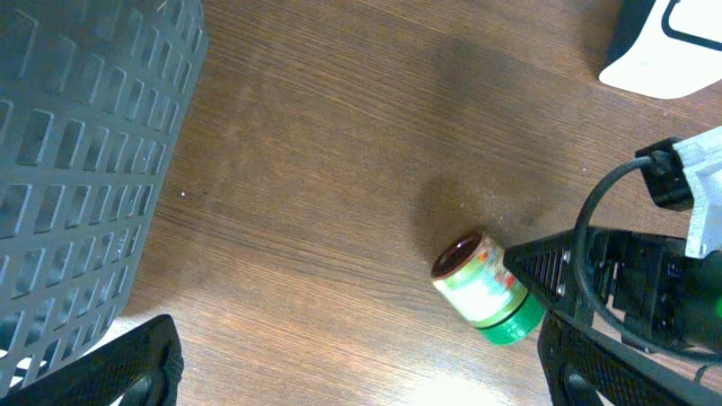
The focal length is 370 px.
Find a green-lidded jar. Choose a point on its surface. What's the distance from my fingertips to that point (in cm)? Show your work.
Where the fingertips would meet: at (358, 333), depth ~ 9.5 cm
Green-lidded jar: at (475, 282), depth ~ 30.6 cm
Ahead = object depth - fingertip depth = 30.6 - 9.5 = 21.1 cm
Right of the fingertips ~ 9.5 cm
Down from the fingertips ~ 3.2 cm
Straight-line distance = sqrt(ahead**2 + right**2 + down**2) = sqrt(21.1**2 + 9.5**2 + 3.2**2) = 23.4 cm
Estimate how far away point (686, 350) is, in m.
0.213
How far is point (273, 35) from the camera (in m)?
0.361
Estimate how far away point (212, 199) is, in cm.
36.0
